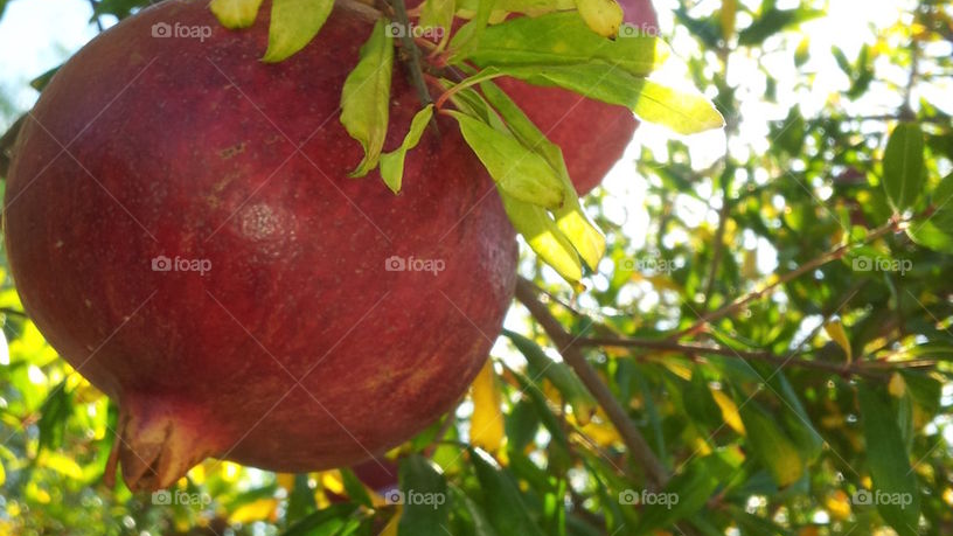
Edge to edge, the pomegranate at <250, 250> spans 9.8 cm.
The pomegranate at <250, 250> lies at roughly 37.2 cm from the camera.
